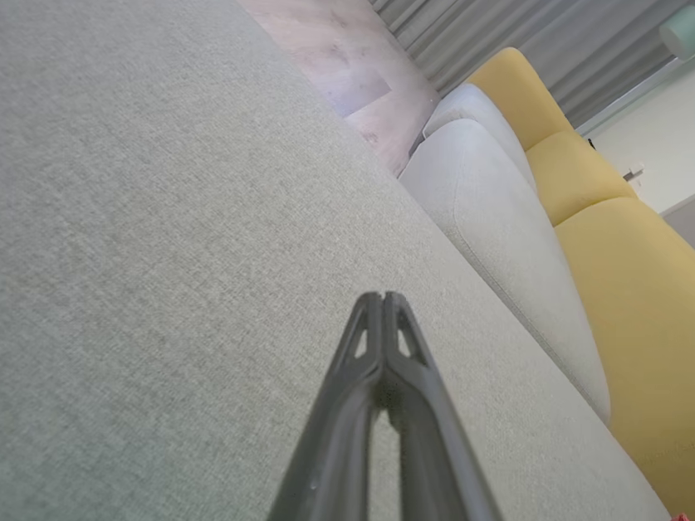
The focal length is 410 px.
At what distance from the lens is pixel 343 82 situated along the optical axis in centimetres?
166.4

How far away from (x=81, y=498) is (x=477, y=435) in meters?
0.212

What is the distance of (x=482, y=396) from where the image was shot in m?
0.277

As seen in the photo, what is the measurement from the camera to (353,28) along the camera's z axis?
2.327 m

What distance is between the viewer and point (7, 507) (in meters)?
0.101

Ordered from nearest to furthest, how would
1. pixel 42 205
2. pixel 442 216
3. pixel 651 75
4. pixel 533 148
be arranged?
pixel 42 205 < pixel 442 216 < pixel 533 148 < pixel 651 75

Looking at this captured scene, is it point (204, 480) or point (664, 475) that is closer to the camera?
point (204, 480)

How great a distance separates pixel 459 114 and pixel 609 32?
220.1 cm

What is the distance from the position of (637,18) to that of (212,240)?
3826 mm

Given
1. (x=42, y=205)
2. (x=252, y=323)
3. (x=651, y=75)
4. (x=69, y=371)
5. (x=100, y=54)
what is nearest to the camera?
(x=69, y=371)

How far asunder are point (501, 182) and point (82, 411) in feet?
3.346

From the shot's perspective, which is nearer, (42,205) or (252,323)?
(42,205)

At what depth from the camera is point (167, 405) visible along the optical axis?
0.138 metres

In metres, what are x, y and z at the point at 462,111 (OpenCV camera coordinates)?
(0.482, -0.623, 1.671)

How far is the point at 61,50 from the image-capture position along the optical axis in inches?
7.46

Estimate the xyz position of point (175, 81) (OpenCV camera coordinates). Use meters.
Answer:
(-0.095, -0.099, 0.232)

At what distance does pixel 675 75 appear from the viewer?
2625 millimetres

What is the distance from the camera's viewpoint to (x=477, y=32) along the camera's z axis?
312.2cm

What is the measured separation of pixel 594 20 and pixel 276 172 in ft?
11.992

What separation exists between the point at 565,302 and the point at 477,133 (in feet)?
2.434

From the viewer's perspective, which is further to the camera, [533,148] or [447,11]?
[447,11]

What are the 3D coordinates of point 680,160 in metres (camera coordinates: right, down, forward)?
(1.615, -0.490, 1.820)

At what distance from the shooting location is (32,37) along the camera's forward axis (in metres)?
0.182
